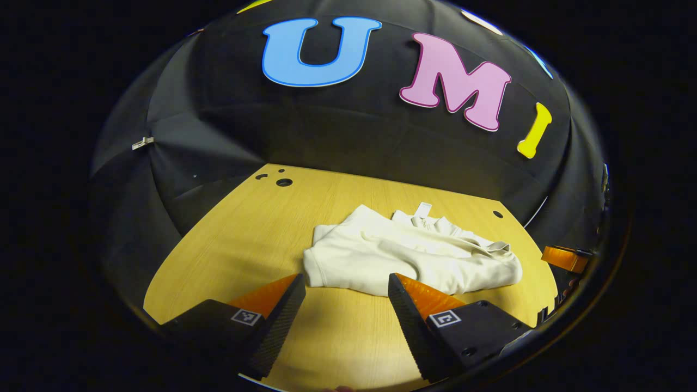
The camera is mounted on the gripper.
Find the depth of the spot at pixel x=331, y=88. I need it in mm. Just the number.
Answer:
339
What's the range from the camera to the spot at pixel x=296, y=166 in mm? Just the number.
Answer:
632
Which is more close to camera, the spot at pixel x=323, y=280 or the spot at pixel x=212, y=242?
Answer:
spot at pixel x=323, y=280
